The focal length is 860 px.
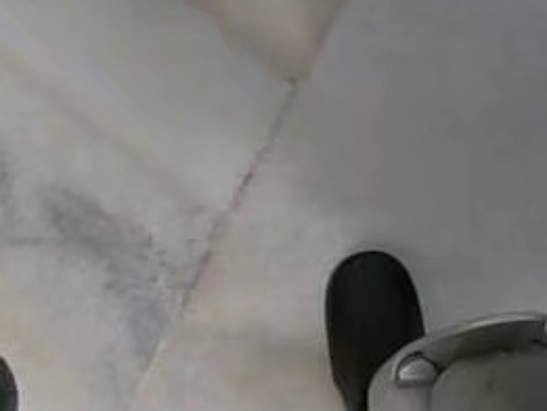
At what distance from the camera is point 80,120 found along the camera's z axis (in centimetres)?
63.2

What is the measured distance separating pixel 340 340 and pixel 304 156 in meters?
0.136

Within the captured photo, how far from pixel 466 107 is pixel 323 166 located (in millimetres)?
111

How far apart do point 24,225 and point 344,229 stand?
0.235 meters

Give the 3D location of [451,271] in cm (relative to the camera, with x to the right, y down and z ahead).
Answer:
(12.8, 4.9, 62.7)

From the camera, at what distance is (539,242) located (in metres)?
0.631

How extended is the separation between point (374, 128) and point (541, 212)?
0.136 meters

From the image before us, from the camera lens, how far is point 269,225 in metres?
0.627

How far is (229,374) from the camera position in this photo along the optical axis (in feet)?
2.024

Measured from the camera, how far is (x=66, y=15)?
642 mm

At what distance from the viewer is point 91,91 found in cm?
63.4

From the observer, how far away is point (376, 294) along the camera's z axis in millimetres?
597

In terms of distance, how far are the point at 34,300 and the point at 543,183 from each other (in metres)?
0.381

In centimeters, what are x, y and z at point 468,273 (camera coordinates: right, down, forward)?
(14.0, 5.0, 62.7)

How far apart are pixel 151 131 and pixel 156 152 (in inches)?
0.62

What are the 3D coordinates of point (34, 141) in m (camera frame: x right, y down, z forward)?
(-0.176, -0.047, 0.630)

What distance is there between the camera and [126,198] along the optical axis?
62.6 cm

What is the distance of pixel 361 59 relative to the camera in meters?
0.640
